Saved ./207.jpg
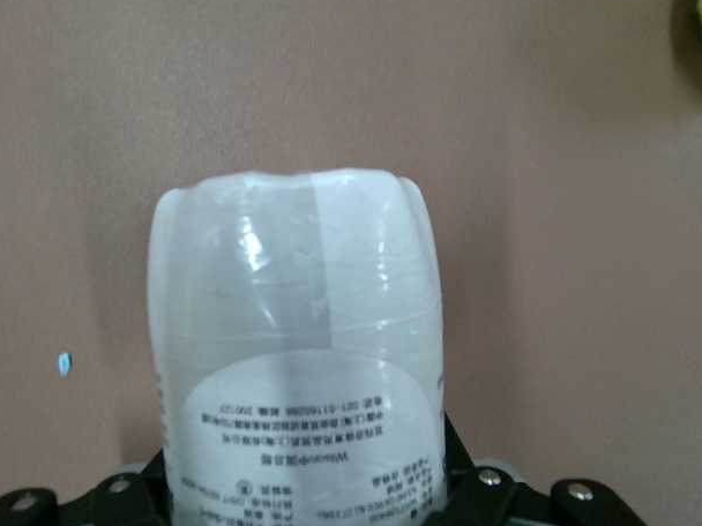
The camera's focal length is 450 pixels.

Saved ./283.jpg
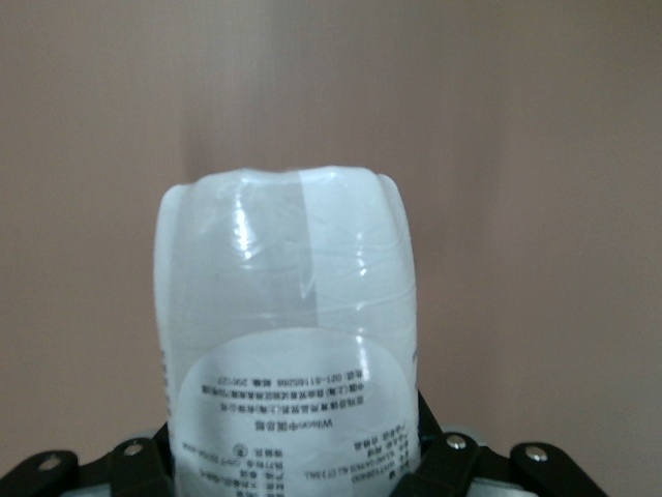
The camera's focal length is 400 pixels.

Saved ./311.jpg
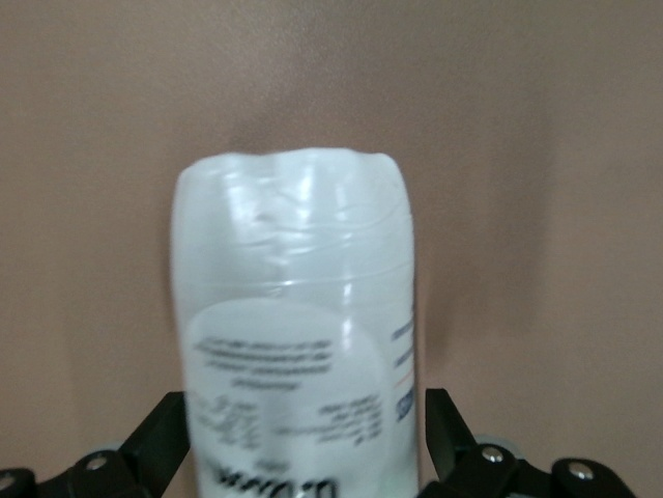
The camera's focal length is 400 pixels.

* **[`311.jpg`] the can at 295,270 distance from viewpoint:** 103 millimetres
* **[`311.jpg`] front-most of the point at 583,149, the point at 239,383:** The point at 239,383
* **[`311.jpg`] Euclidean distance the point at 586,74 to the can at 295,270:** 148 millimetres
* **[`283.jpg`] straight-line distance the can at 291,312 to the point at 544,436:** 209 millimetres
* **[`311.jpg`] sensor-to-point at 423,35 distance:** 161 millimetres
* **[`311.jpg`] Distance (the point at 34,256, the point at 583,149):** 243 millimetres
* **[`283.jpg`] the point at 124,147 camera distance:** 193 millimetres
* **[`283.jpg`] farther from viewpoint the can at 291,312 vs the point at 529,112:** The point at 529,112
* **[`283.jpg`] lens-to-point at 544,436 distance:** 227 millimetres
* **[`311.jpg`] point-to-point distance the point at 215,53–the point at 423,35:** 85 millimetres
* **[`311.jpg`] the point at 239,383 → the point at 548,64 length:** 166 millimetres
